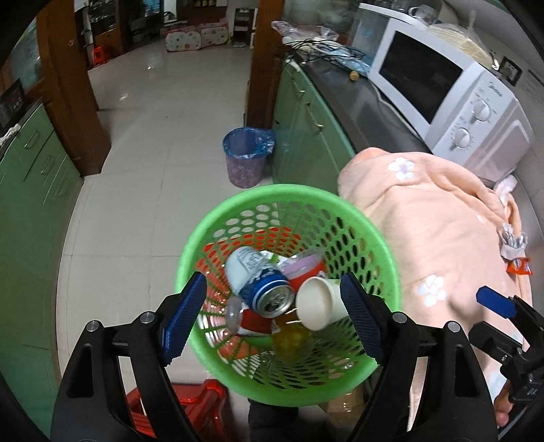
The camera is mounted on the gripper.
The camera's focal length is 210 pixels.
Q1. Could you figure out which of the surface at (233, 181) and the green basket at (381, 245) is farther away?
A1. The surface at (233, 181).

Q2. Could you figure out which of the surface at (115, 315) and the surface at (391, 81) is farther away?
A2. The surface at (115, 315).

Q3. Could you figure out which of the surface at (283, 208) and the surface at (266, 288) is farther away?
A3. The surface at (283, 208).

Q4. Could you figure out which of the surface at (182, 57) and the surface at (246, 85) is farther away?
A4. The surface at (182, 57).

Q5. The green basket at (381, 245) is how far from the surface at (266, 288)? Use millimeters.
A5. About 159 mm.

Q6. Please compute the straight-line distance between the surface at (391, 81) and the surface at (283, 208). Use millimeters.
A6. About 473 mm.

